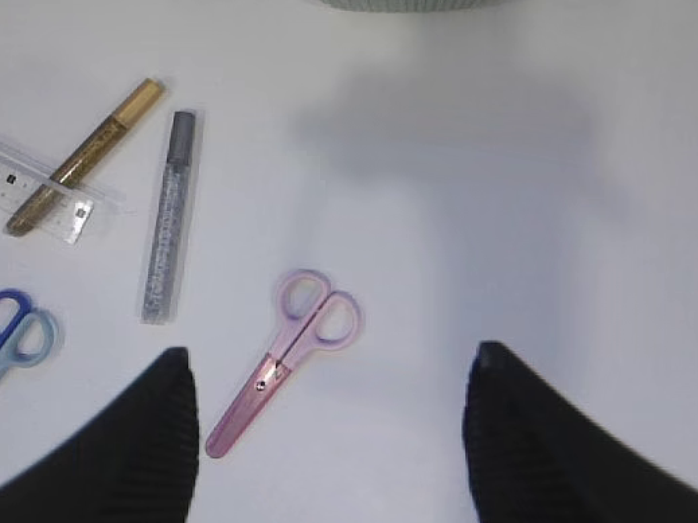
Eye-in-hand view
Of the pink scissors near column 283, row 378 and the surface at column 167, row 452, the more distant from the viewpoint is the pink scissors near column 283, row 378.
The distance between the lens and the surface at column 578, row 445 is three inches.
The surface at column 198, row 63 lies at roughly sixteen inches from the camera.
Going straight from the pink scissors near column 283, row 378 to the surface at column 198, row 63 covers eight inches.
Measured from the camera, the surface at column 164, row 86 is sixteen inches away.
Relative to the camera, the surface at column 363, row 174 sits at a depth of sixteen inches.
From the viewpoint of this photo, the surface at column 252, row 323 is sixteen inches away.
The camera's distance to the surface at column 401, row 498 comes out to fifteen inches.
